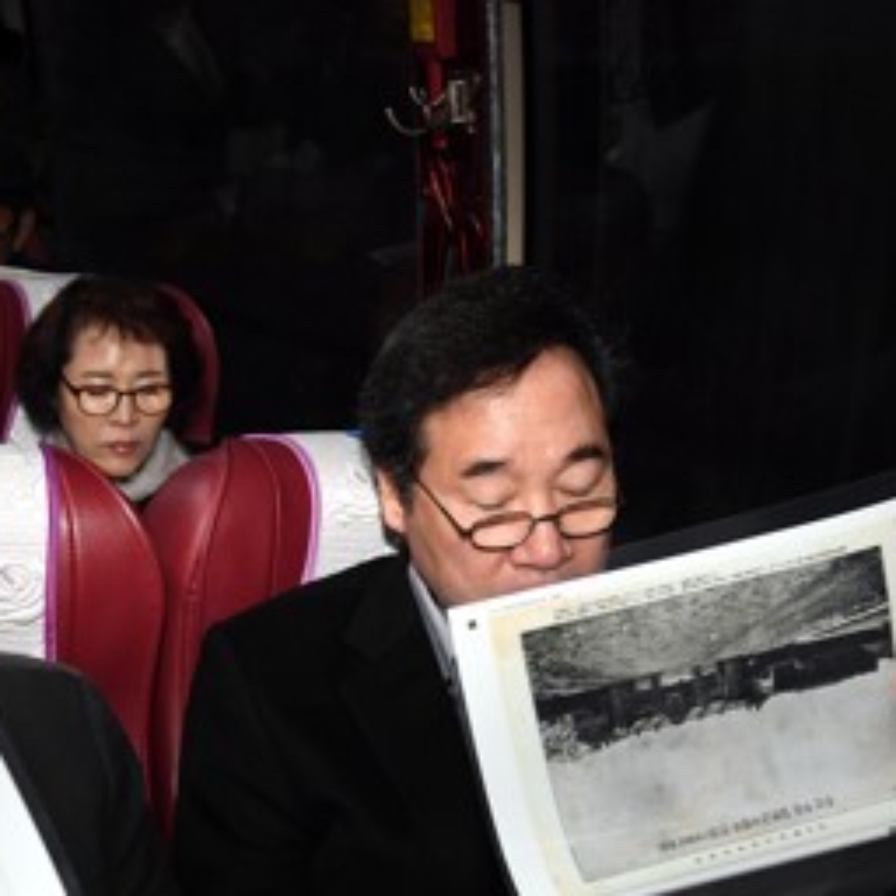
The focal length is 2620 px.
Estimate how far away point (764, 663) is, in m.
1.612
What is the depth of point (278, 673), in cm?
196.3
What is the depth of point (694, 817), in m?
1.600
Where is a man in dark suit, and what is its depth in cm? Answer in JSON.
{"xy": [376, 705], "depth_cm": 192.9}
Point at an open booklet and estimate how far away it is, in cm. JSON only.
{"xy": [719, 733], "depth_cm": 161.2}
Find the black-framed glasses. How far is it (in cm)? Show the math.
Location: (526, 523)
Endpoints: (446, 519), (614, 519)
Apparent span = 614 − 446 = 168 px
Physical span ≈ 11.9 cm
Depth = focal length × physical span / apparent span = 2620 × 11.9 / 168 = 185.6 cm
